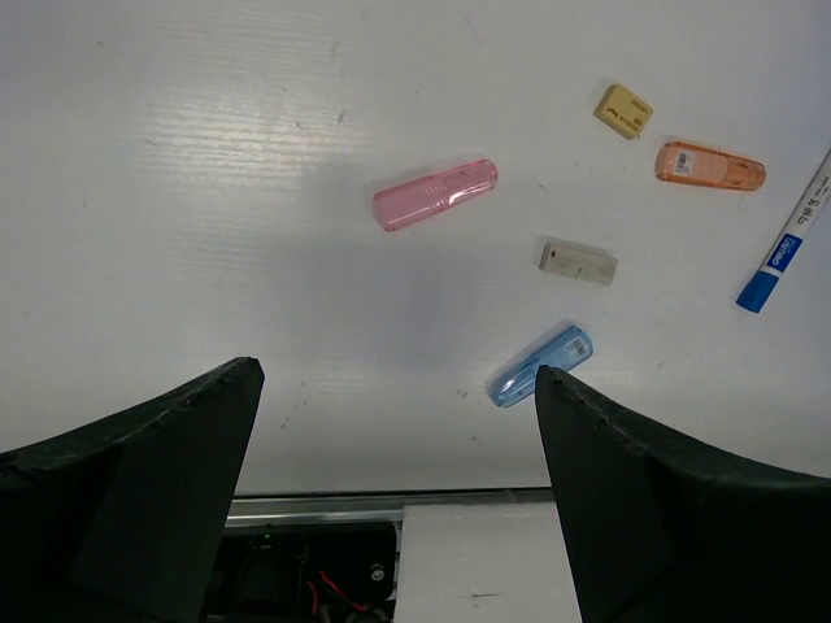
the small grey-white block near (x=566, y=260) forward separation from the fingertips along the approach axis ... 17.8 centimetres
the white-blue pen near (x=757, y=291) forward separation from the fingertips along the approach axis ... 18.6 centimetres
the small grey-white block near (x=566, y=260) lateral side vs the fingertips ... Right
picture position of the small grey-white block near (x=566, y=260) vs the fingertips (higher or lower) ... Higher
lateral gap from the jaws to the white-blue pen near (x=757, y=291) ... Right 27.2 centimetres
